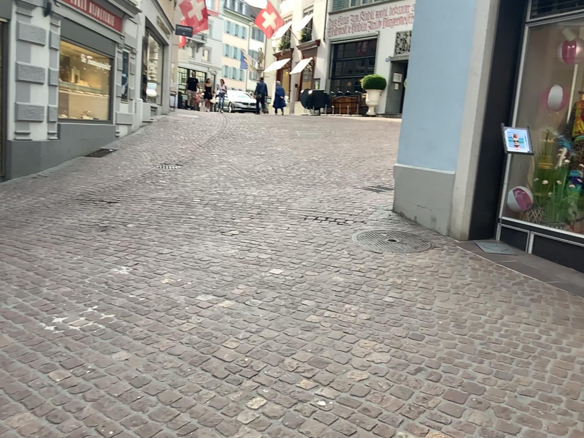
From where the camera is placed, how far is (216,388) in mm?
2612

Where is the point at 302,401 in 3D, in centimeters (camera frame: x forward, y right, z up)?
(251, 5, -82)

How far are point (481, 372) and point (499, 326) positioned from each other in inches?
28.1

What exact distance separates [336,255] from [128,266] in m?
1.75

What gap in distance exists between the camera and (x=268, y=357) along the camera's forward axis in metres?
2.93

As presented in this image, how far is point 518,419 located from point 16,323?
284 centimetres

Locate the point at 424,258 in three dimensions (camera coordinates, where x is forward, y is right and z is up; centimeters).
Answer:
(487, 116, -35)

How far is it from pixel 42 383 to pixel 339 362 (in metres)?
1.47

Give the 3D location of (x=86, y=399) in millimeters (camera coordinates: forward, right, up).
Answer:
(2516, -937, -822)

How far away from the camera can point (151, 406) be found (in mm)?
2454

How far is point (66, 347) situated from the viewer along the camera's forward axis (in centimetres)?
305

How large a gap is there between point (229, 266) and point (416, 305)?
154 centimetres

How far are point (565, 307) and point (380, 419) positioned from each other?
6.90 feet

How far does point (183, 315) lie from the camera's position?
348cm

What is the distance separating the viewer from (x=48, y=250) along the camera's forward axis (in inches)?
191

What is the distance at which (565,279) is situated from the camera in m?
4.54

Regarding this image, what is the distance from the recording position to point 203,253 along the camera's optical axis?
4.80 m

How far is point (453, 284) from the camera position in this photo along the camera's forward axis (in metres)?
4.22
